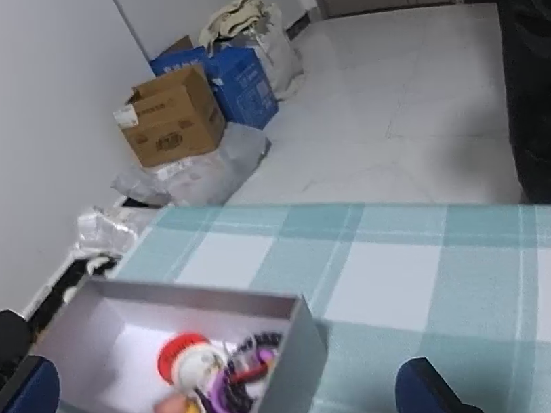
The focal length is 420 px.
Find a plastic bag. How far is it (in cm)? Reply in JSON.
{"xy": [209, 179], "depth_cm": 115.2}
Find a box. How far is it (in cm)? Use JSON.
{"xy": [103, 344], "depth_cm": 32.3}
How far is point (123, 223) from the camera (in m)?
1.143
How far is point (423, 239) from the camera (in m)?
0.288
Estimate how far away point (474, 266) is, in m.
0.250
